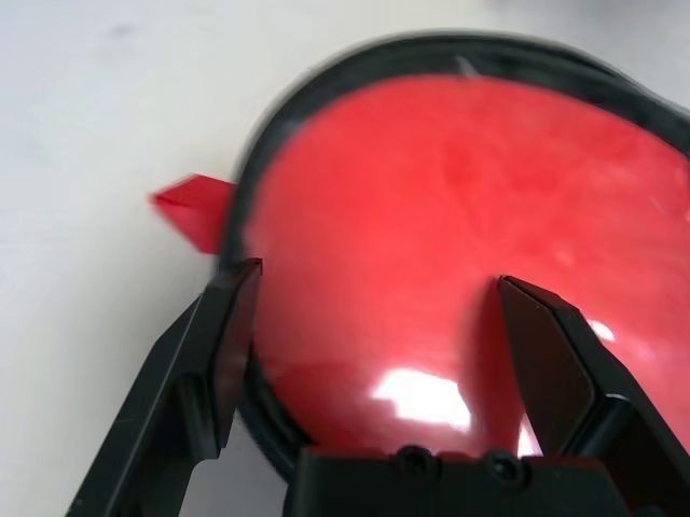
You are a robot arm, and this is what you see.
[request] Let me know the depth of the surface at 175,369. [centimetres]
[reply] About 7.7 cm
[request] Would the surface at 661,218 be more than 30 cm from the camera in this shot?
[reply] No
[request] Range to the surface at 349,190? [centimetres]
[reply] About 13.2 cm
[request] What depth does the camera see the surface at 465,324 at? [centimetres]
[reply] About 12.2 cm
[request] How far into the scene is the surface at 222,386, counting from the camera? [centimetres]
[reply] About 8.6 cm
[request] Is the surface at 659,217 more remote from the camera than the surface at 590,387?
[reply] Yes
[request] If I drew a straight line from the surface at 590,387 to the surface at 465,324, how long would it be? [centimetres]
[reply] About 4.4 cm
